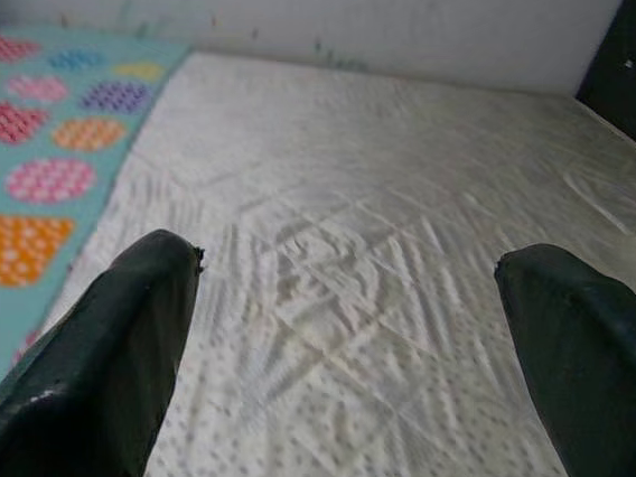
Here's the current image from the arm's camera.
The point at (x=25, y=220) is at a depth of 24.7 in.
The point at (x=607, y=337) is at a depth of 2.7 in.
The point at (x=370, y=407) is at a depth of 18.7 in.
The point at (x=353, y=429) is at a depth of 17.8 in.
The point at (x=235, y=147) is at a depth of 34.2 in.
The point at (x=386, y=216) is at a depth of 29.8 in.
